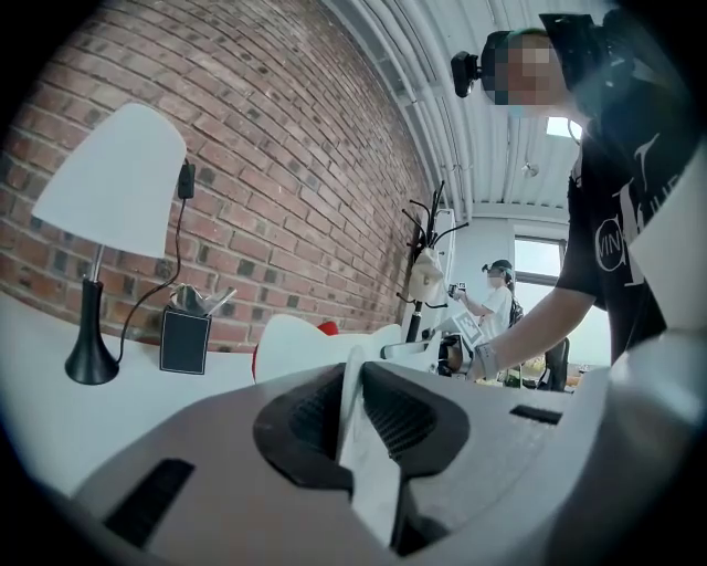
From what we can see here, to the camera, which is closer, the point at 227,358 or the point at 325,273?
the point at 227,358

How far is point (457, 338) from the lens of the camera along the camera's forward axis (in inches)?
9.74

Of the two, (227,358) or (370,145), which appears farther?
(370,145)

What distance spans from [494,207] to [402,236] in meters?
2.114

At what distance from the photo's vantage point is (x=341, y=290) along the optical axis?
2.409ft

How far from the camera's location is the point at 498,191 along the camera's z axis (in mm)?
1805

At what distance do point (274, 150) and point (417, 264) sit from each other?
0.734 meters

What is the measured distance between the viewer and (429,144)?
47.95 inches

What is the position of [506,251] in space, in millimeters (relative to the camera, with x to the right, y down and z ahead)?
(2173, -443, 1902)

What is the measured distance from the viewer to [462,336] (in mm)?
246

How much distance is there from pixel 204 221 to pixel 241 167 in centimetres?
17.2

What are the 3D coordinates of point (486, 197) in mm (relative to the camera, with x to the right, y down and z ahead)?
(2005, -1302, 2005)

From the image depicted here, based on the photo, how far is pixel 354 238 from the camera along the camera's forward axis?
29.63 inches

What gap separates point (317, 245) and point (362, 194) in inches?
15.25

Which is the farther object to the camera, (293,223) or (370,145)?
(370,145)

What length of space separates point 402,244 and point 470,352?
42.87 inches

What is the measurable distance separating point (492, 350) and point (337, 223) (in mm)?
640

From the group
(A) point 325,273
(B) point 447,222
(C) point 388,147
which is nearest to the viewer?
(A) point 325,273

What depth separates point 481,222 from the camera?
7.072ft

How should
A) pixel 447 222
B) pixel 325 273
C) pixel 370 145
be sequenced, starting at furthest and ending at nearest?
pixel 447 222, pixel 370 145, pixel 325 273

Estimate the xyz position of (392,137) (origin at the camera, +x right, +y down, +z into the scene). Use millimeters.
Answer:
(260, -1013, 938)

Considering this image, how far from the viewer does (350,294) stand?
2.600ft

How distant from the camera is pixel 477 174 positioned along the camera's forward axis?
168.1cm
